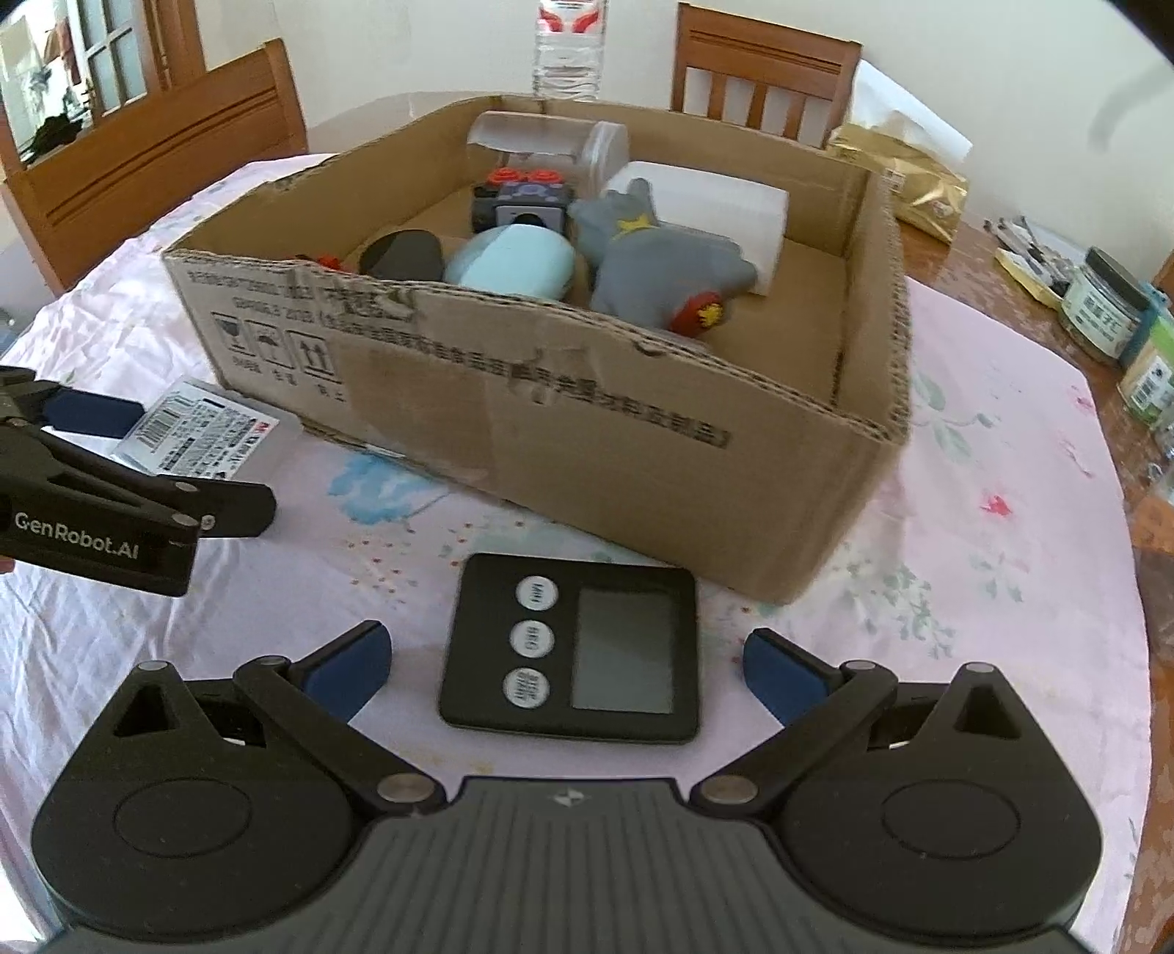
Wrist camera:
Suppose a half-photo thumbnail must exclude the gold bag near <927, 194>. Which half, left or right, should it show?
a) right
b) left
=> b)
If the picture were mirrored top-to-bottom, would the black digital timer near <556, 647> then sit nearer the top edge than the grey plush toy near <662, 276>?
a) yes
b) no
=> a)
